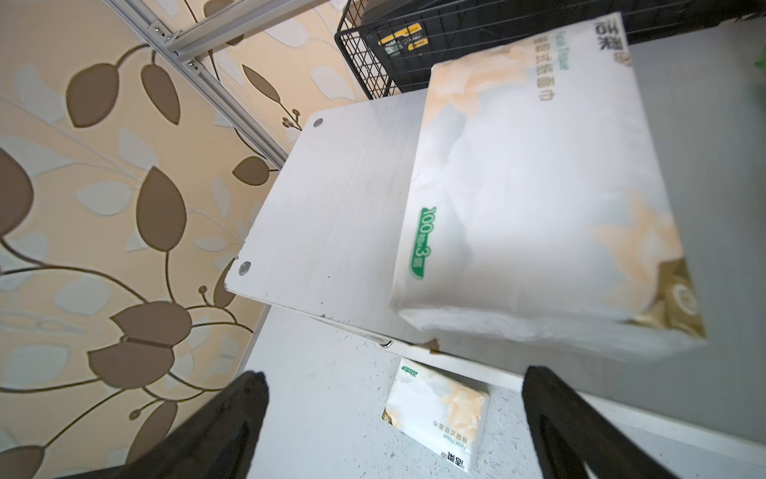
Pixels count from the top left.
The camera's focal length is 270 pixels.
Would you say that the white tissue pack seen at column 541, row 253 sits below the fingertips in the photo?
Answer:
No
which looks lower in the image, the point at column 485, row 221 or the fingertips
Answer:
The fingertips
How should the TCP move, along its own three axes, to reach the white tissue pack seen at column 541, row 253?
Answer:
50 millimetres right; 42 millimetres up; 16 millimetres forward
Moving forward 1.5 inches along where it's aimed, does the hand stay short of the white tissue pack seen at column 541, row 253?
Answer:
No
